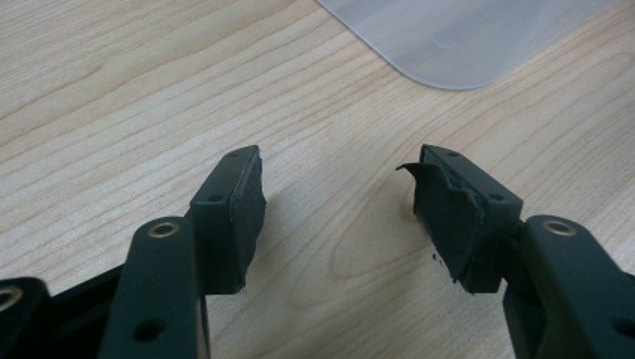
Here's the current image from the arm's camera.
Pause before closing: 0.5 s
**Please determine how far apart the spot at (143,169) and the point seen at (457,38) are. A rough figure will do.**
About 142 mm, straight-line.

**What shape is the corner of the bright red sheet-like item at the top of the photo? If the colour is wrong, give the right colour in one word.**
Grey

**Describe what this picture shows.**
Two dark gripper fingers with worn, peeling pads are open above a light wood-grain surface, with a translucent greyish item with a rounded corner near the top.

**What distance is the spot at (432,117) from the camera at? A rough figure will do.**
126 mm or so.

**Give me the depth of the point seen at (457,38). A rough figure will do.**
Somewhere near 143 mm.

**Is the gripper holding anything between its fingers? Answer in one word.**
No

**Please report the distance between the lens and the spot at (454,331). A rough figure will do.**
Estimated at 93 mm.

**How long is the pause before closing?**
The pause before closing is 0.5 s.

